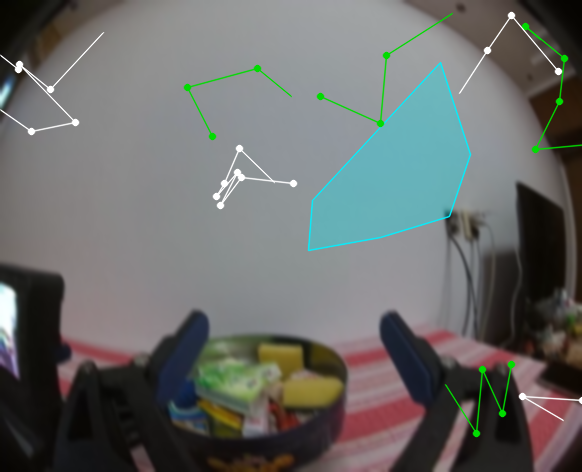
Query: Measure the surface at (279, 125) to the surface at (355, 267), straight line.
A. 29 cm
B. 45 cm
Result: B
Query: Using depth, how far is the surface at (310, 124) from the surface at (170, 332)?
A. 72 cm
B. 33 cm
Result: A
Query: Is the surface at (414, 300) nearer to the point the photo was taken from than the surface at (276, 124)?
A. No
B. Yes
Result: A
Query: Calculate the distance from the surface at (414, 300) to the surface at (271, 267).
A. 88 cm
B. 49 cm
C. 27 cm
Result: B
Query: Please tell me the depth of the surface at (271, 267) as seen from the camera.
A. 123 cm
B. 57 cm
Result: B
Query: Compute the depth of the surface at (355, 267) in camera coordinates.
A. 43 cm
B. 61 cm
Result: B
